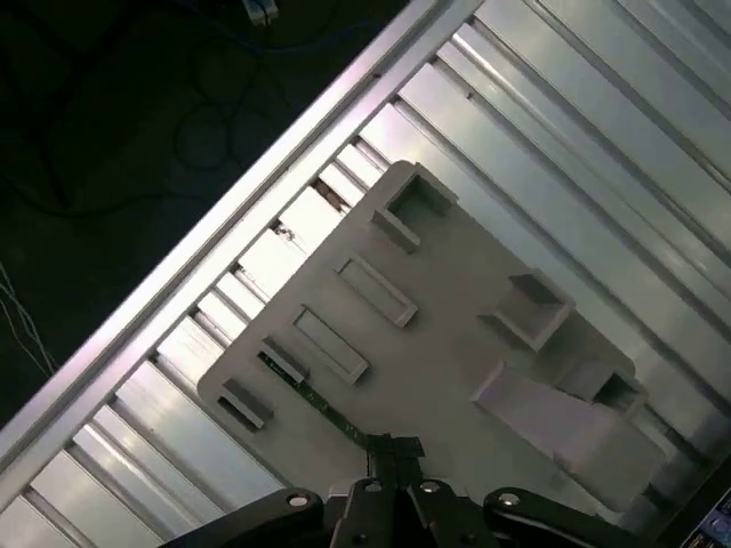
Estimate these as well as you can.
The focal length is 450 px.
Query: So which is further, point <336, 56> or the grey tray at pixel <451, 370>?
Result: Point <336, 56>
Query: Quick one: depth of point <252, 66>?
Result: About 113.0 centimeters
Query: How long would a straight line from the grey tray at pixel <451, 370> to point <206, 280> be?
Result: About 17.4 centimeters
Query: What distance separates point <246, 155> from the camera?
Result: About 112.3 centimeters
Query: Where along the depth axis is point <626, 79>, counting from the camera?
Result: About 31.6 centimeters
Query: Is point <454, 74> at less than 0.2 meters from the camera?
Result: No
